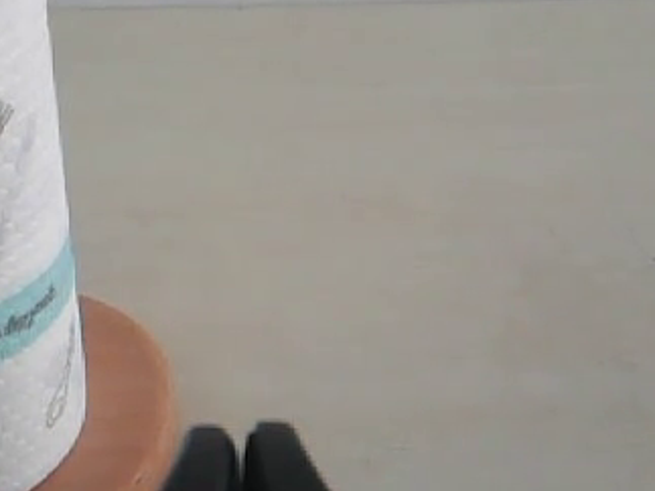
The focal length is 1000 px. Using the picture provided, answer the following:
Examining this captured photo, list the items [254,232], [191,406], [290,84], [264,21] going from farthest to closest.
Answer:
[264,21]
[290,84]
[254,232]
[191,406]

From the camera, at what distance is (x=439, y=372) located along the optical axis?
1.230 feet

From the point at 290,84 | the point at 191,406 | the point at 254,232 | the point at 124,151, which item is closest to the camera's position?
the point at 191,406

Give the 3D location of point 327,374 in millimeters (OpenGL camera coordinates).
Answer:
(0, -48, -372)

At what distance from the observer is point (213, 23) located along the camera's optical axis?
0.633 meters

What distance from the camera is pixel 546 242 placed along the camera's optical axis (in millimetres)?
444

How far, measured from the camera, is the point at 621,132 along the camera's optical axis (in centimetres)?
52.5

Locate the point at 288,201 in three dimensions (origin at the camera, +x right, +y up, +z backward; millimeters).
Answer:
(-18, 20, -466)

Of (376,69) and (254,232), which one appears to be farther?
(376,69)

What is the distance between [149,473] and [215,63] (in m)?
0.330

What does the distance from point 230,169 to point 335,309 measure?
11.8 cm

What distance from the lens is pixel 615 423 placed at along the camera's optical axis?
0.357 m

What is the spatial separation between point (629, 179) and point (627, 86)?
3.93 inches

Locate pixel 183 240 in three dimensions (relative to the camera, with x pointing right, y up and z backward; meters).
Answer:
(-0.064, 0.002, -0.439)

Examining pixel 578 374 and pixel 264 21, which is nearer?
pixel 578 374

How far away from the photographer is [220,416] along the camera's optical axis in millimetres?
353

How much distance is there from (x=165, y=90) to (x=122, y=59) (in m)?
0.049

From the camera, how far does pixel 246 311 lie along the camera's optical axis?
0.400 metres

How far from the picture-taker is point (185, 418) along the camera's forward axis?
352 millimetres

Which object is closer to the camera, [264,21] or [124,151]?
[124,151]

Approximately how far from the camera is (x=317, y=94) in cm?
55.6

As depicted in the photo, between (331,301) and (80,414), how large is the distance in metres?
0.130

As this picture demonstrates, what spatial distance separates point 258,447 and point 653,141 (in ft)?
1.472
